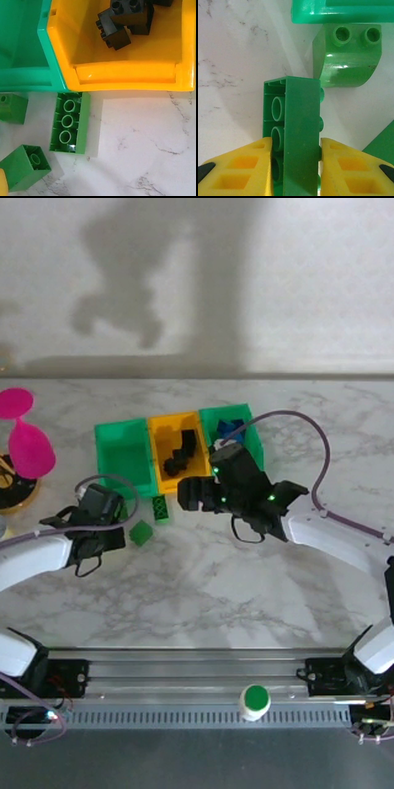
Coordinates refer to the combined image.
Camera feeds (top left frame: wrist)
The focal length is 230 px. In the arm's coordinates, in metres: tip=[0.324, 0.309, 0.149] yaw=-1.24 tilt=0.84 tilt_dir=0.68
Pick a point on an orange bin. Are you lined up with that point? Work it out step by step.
Orange bin: at (123, 76)
Going straight down, the gripper lands at: (159, 178)
Offset right in the picture ≈ -0.020 m
Offset up in the picture ≈ 0.086 m
Picture right, in the arm's axes = (cos(yaw), sin(yaw)) = (cos(-1.24), sin(-1.24)) = (0.325, -0.946)
Picture up, in the arm's axes = (-sin(yaw), cos(yaw)) = (0.946, 0.325)
Move = offset right · picture right + offset up · picture up = -0.020 · (0.325, -0.946) + 0.086 · (0.946, 0.325) = (0.075, 0.047) m
Goal = tip + move = (0.324, 0.309) + (0.075, 0.047) = (0.399, 0.356) m
Length of the move = √(0.075² + 0.047²) = 0.089 m
Lined up (within 0.02 m)? 0.089 ≥ 0.02, so no
